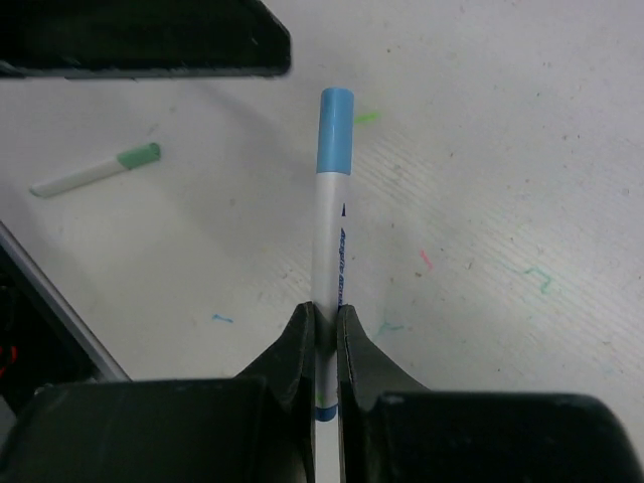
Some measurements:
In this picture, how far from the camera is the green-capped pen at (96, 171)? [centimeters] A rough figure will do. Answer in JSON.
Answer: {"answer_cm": 31}
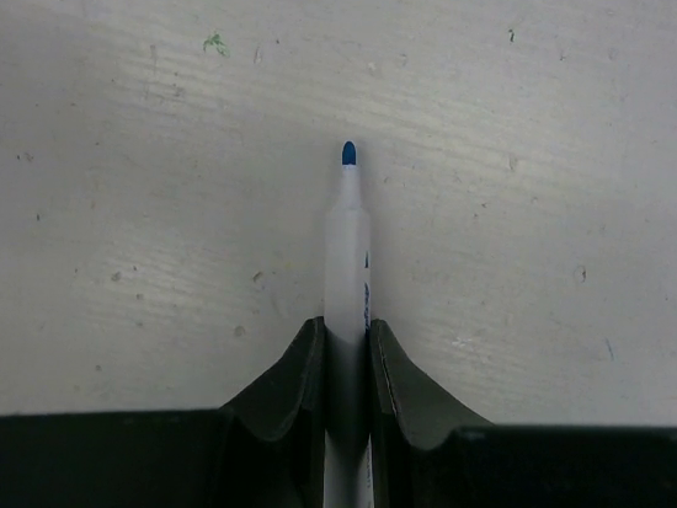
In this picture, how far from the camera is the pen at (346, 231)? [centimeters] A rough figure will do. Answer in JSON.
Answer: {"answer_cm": 14}
